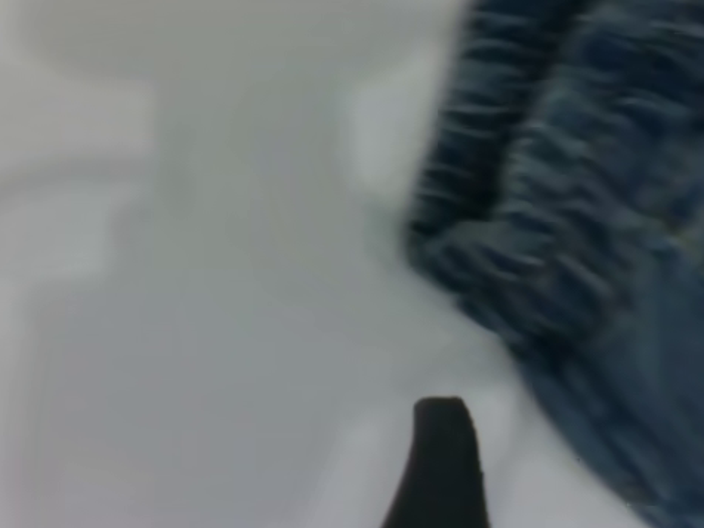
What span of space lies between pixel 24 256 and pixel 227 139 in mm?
71

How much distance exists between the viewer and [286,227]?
0.274 meters

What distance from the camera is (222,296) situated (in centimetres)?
27.1

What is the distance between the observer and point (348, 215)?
0.274 meters

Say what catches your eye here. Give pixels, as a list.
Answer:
- waistband (519,187)

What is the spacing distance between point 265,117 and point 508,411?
4.54 inches

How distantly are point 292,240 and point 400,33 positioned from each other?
0.074 metres

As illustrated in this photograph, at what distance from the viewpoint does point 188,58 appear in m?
0.282

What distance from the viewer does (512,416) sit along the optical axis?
266 mm

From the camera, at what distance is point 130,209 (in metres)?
0.278

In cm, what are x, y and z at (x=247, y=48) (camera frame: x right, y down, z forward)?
(-3.2, -6.7, 28.2)

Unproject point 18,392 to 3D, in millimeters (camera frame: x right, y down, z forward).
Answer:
(-99, 38, 272)

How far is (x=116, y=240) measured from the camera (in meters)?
0.277

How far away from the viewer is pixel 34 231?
0.277 meters

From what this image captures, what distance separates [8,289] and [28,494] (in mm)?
61
